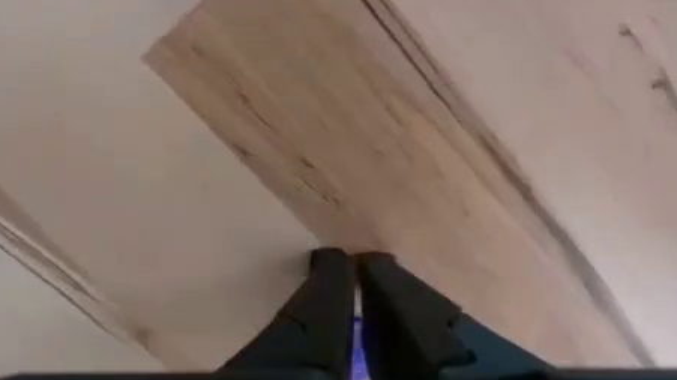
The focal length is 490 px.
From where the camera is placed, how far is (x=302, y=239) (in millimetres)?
98

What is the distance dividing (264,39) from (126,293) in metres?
0.06

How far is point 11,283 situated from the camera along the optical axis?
9.3cm

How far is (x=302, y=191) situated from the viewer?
94 millimetres

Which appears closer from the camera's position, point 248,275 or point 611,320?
point 248,275

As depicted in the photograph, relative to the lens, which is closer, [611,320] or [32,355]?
[32,355]

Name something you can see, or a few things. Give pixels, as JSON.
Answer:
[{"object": "purple trinket", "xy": [358, 356]}]

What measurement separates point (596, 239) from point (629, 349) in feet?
0.13

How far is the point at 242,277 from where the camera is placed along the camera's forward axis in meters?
0.10

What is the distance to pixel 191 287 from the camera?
0.10m

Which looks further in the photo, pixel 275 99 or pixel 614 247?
pixel 614 247

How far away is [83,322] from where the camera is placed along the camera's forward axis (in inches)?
3.92

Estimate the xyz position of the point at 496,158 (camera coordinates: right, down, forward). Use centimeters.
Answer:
(3.1, -0.6, 9.7)

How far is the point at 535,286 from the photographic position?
0.370ft

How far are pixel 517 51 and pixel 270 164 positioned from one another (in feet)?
0.16

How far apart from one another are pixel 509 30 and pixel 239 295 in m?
0.07

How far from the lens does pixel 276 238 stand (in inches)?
3.84

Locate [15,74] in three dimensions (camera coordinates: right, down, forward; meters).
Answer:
(-0.053, -0.019, 0.077)
